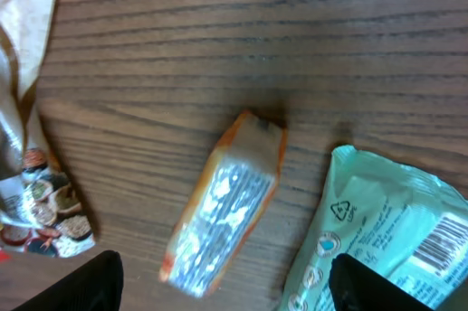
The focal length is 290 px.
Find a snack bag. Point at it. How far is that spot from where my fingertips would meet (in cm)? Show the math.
Where the fingertips would meet: pixel (228, 267), depth: about 9.5 cm
Snack bag: pixel (233, 193), depth: about 10.5 cm
Forward = object depth - fingertip depth = 10.5 - 9.5 = 1.0 cm
Right of the fingertips: about 0.2 cm
Down from the fingertips: about -2.3 cm
Distance = sqrt(forward^2 + right^2 + down^2) = sqrt(1.0^2 + 0.2^2 + (-2.3)^2) = 2.5 cm
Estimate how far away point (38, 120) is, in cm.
17.4
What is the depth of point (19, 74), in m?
0.157
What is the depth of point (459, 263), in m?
0.127
